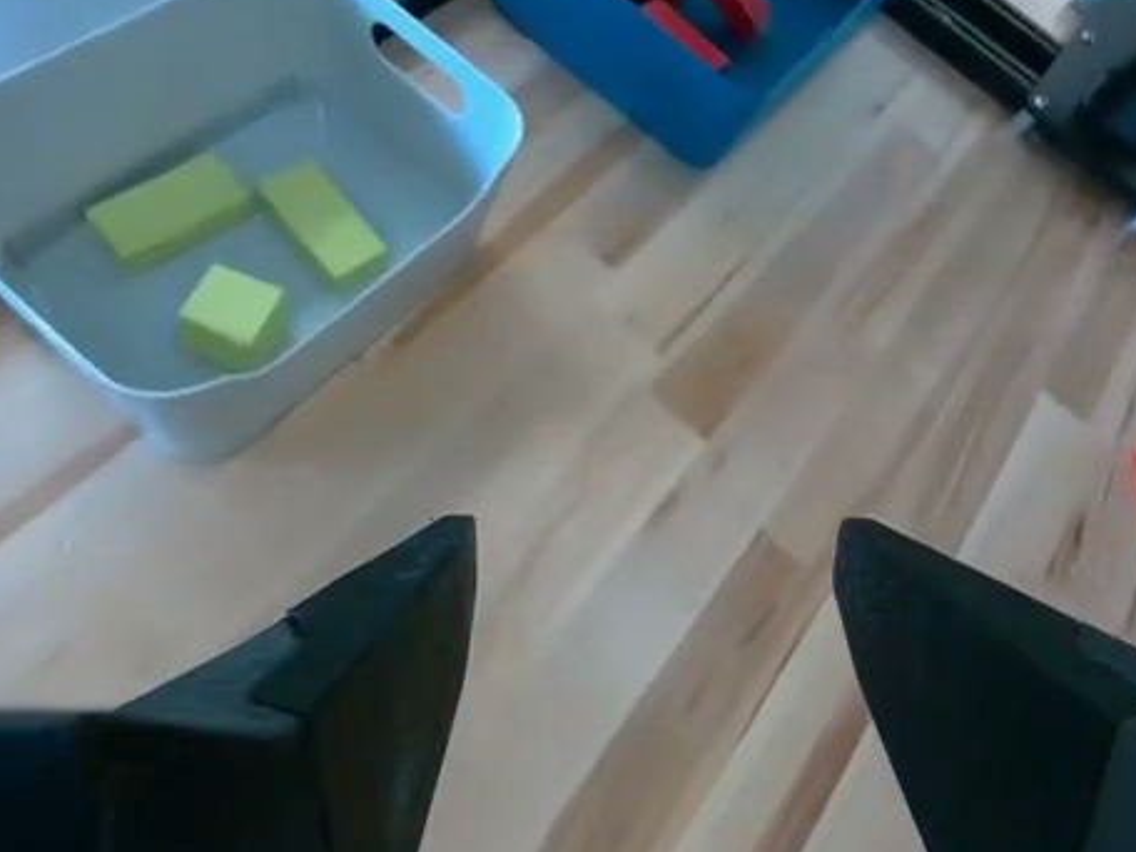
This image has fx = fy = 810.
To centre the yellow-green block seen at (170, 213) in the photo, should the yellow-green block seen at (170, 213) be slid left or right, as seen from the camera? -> Right.
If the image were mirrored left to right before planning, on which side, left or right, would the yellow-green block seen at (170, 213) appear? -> Right.
